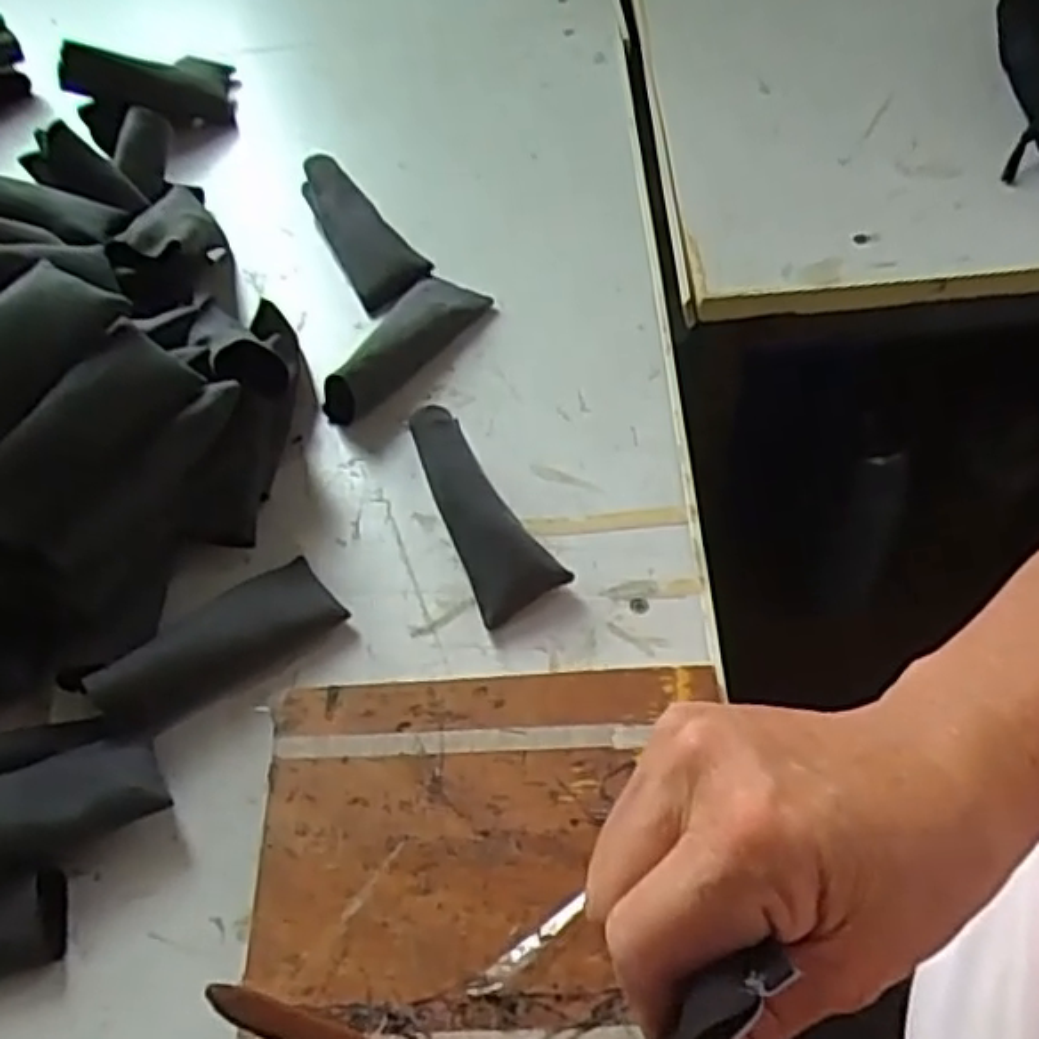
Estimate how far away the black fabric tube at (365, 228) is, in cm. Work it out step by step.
Edge pixels: (305, 159), (403, 293)
Real span ≈ 9.3 cm
Apparent span = √((403 - 305)² + (293 - 159)²) = 166 px
Focal length ≈ 1010 px
Depth = focal length × real span / apparent span = 1010 × 9.3 / 166 = 56.6 cm
